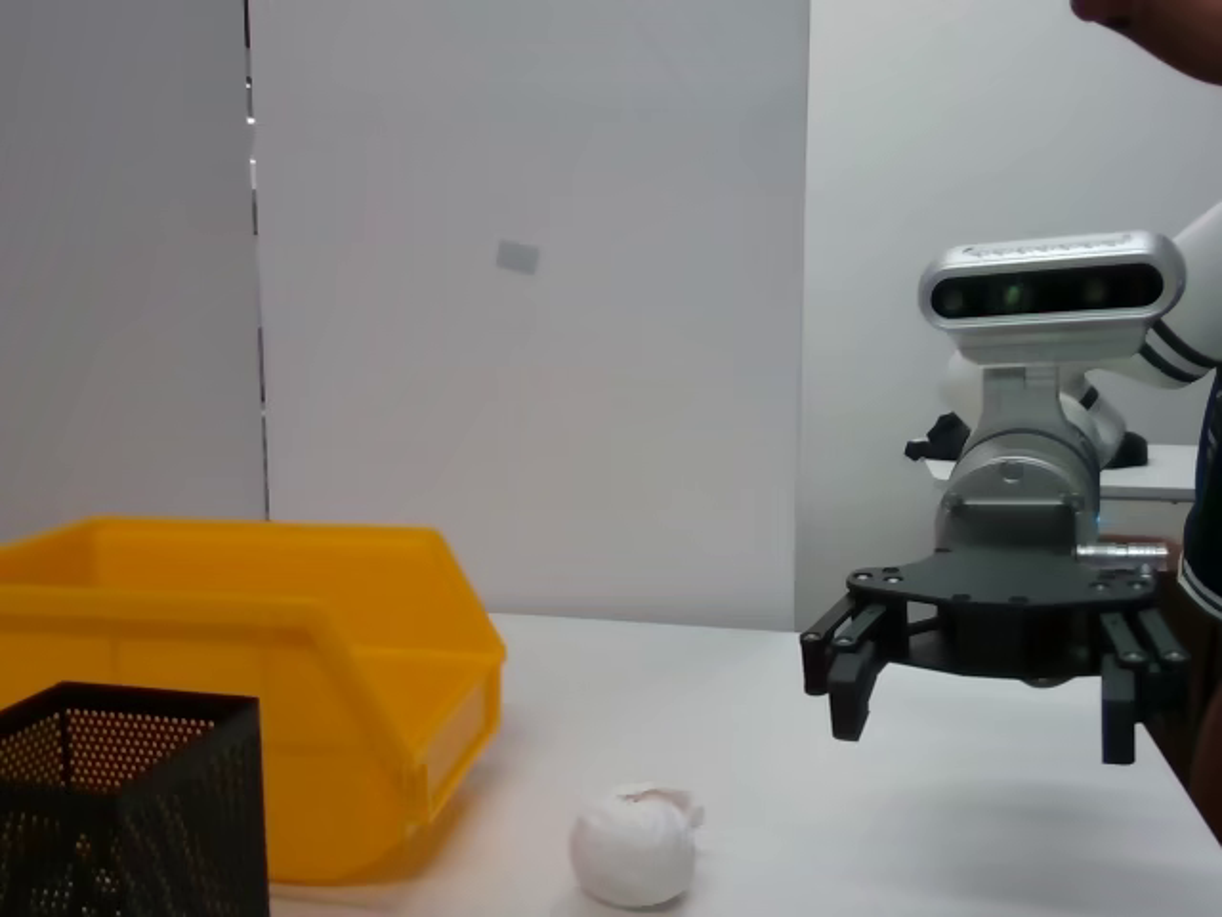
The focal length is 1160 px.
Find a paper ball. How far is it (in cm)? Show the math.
Location: (636, 845)
Opposite edges: (572, 833), (696, 857)
Size in the image = sqrt((696 - 572)^2 + (857 - 833)^2) = 126 px
True size ≈ 5.0 cm
Distance from the camera = focal length * true size / size in the image = 1160 * 5.0 / 126 = 46.0 cm
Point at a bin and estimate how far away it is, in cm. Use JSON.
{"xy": [287, 669], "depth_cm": 44.1}
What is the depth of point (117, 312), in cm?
72.9
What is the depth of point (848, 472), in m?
2.599
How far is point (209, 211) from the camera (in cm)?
82.9
